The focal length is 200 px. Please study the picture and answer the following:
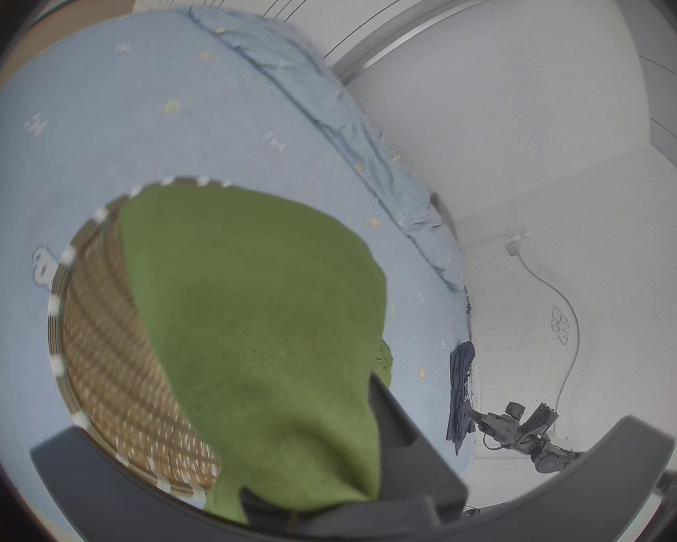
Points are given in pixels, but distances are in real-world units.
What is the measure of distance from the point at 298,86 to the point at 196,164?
41.3cm

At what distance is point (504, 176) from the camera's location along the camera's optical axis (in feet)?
4.131

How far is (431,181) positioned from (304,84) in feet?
4.674

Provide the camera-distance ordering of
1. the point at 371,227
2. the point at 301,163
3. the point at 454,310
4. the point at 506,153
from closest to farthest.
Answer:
the point at 301,163, the point at 371,227, the point at 454,310, the point at 506,153

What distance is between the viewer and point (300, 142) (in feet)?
1.361

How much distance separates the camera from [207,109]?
0.832 ft

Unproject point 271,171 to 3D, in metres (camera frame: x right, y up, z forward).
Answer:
(-0.122, 0.178, 0.331)

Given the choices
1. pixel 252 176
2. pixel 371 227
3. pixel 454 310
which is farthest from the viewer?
pixel 454 310

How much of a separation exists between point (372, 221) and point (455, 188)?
1444mm

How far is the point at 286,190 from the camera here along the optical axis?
0.345 meters

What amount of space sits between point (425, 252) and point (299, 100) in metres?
0.697

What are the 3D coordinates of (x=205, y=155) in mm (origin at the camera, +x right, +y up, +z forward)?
(-200, 169, 243)

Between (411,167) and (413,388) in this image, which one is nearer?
(413,388)

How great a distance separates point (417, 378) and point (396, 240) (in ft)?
1.384

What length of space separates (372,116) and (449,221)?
1.062m

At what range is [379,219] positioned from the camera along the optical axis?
586 millimetres

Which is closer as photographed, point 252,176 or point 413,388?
point 252,176

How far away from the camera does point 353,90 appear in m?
1.110

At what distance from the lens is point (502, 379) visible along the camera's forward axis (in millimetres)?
811

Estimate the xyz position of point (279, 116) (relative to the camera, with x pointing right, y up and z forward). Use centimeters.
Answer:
(-14.2, 35.9, 38.8)

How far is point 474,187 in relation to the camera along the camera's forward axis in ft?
4.705

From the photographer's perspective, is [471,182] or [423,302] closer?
[423,302]

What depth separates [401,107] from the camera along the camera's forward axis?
112.4 centimetres
